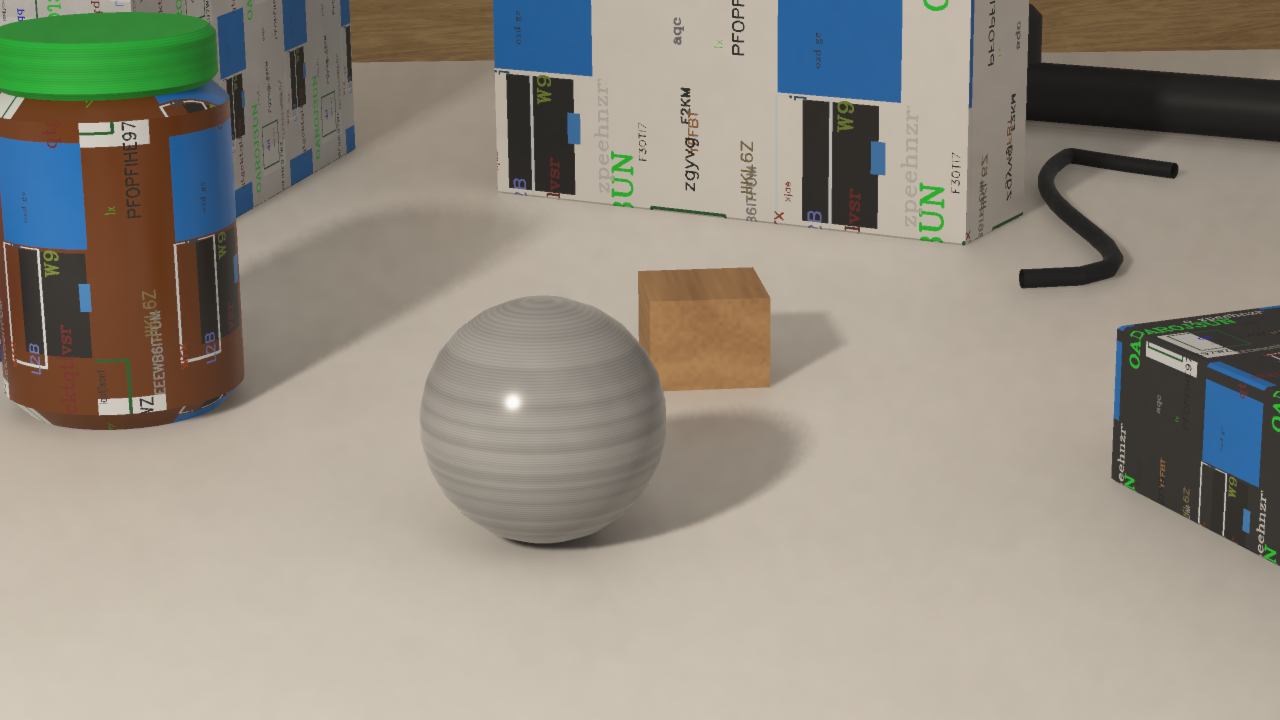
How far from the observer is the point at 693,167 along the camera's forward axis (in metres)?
0.943

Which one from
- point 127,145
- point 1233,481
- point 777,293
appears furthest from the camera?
point 777,293

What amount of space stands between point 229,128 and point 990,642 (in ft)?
0.893

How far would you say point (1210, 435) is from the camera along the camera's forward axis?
1.992 ft

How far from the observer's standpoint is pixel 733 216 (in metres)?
0.939

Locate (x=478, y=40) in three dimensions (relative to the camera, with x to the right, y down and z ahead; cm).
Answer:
(-24.5, -48.5, 394.8)

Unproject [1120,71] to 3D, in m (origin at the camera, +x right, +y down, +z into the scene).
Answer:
(0.201, -0.121, 1.089)

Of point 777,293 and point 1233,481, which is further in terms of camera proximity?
point 777,293

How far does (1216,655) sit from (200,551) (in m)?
0.233

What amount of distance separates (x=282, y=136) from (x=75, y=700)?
1.619 ft

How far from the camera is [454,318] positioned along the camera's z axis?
81.0cm

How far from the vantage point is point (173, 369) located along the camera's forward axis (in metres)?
0.696

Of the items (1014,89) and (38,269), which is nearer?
(38,269)

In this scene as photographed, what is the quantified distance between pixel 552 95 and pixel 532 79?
10 mm

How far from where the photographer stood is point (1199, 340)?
624mm

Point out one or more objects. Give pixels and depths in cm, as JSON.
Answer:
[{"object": "block", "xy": [706, 327], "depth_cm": 72.6}, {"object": "jar", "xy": [117, 221], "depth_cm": 68.0}]

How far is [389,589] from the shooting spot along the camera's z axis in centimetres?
58.2

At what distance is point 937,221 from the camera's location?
0.899m
